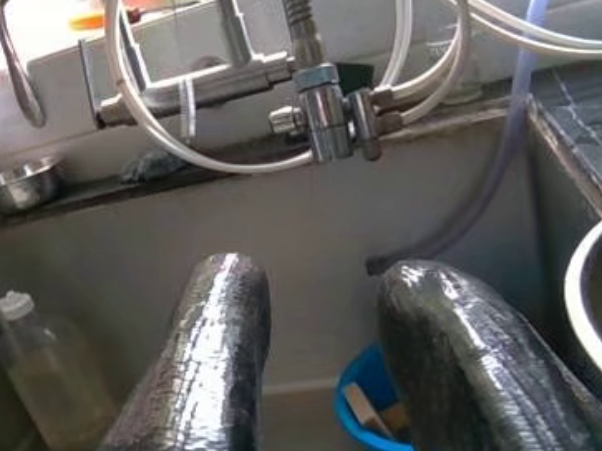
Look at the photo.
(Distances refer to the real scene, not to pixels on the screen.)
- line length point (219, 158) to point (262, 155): 1.6in
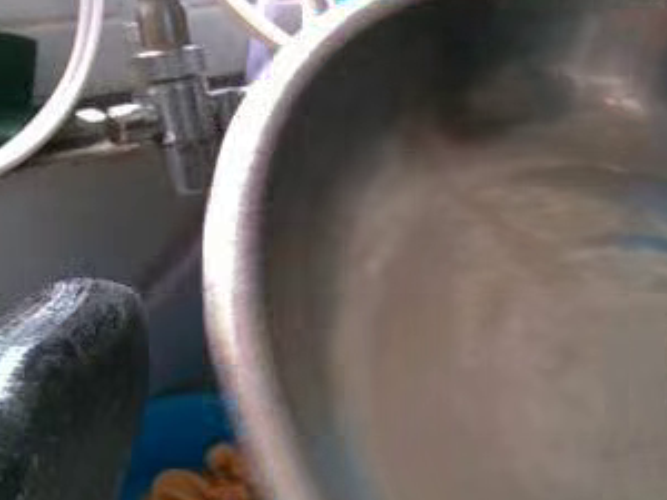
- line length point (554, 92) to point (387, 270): 2.7in
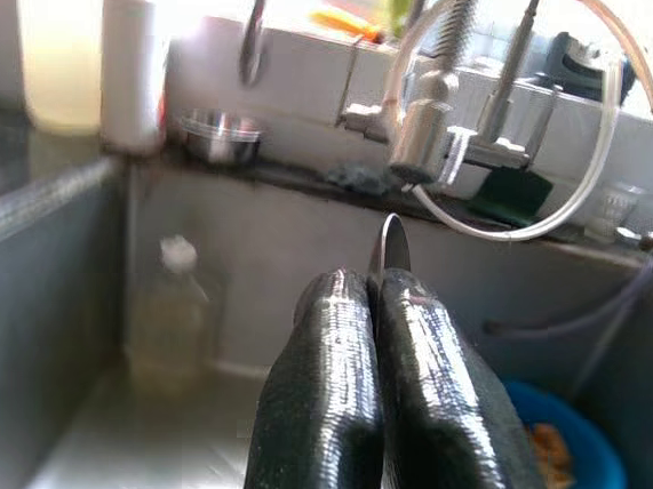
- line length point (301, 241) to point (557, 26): 13.8in
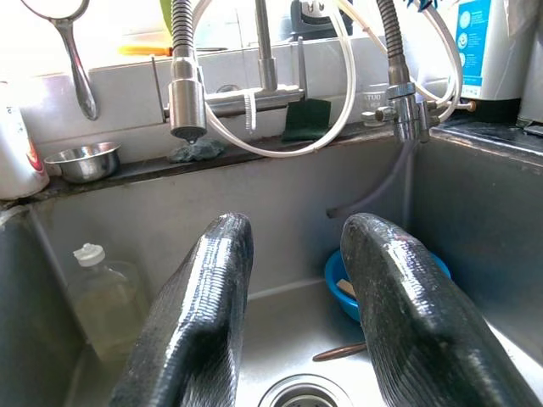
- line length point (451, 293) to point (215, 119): 15.0in
